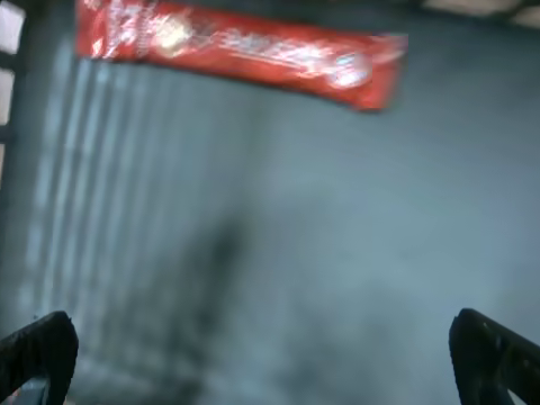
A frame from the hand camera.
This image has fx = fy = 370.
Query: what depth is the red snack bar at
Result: Approximately 17.9 centimeters.
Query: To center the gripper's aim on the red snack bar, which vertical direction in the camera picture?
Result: Up.
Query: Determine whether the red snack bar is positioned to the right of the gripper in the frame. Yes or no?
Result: No.
